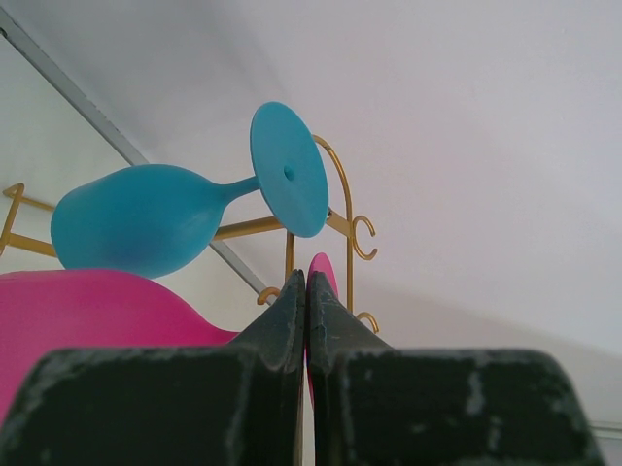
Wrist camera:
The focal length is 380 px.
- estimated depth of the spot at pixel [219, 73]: 41.2 centimeters
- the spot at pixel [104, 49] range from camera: 42.5 centimeters
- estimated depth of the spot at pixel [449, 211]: 47.6 centimeters
